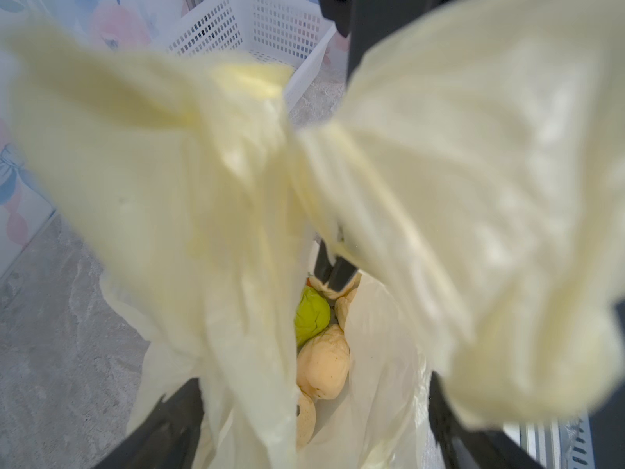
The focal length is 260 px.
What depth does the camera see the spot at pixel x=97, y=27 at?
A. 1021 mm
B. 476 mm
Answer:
B
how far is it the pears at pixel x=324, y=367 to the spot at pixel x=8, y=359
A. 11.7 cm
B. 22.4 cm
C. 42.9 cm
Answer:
C
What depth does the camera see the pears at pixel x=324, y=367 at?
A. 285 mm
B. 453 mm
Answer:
A
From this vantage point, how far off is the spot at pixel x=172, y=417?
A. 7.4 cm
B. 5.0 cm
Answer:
A
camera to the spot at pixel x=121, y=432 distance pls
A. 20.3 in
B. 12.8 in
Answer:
B
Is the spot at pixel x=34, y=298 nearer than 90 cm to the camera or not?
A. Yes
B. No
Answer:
A
